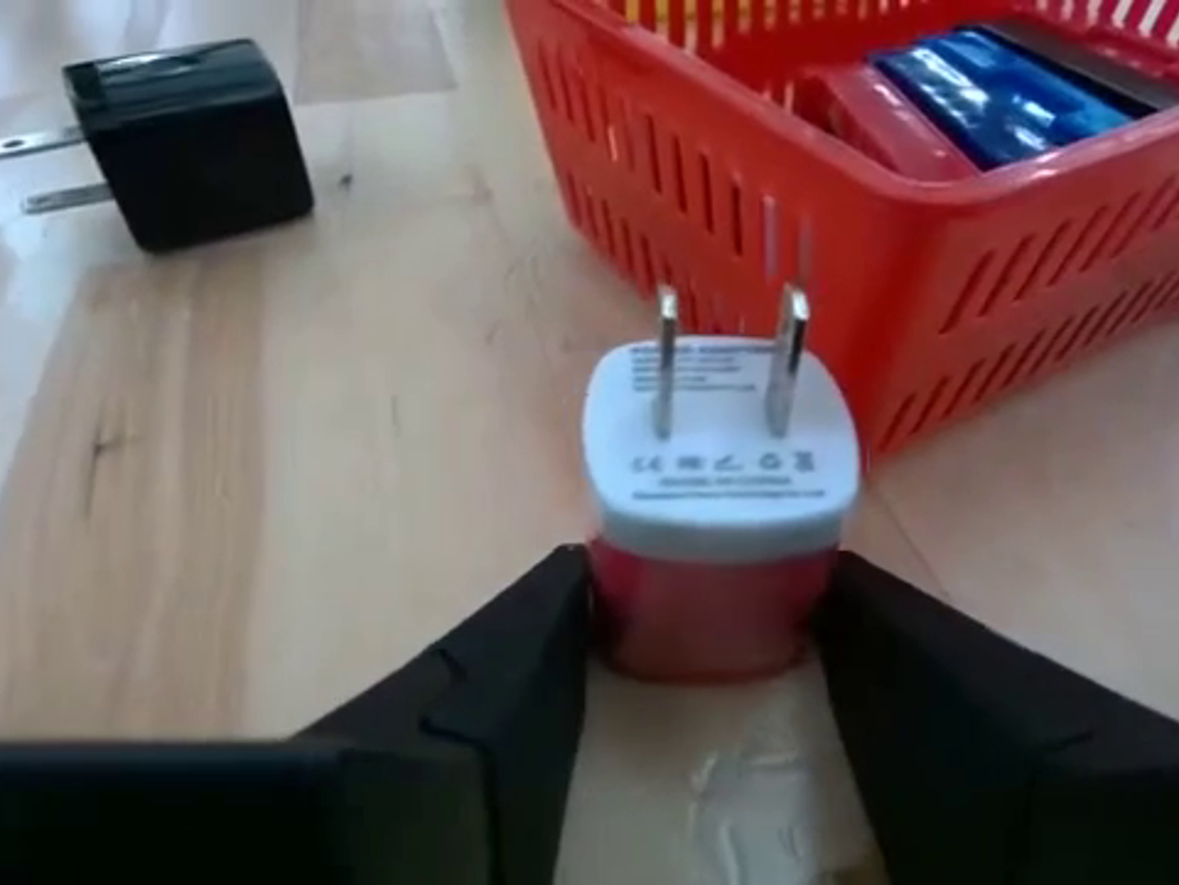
1. Quick one: is the small pink-and-white plug adapter at x=720, y=502 under 50mm wide? Write 1 for yes and 0 for no.
1
2. What's your best estimate of how long the small pink-and-white plug adapter at x=720, y=502 is? Reply in plain English.
It's 41mm long.
3. how far away is the black cube-shaped charger at x=187, y=148 from the camera in this shot
Reply in plain English.
145mm from the camera.
